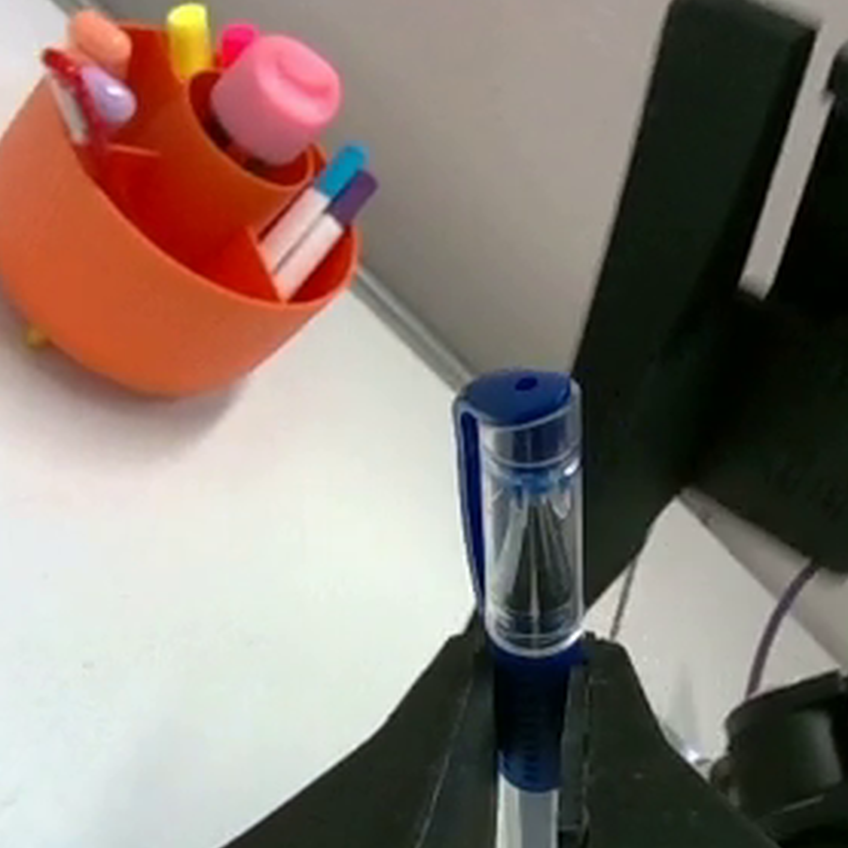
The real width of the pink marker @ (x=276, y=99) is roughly 2 inches.
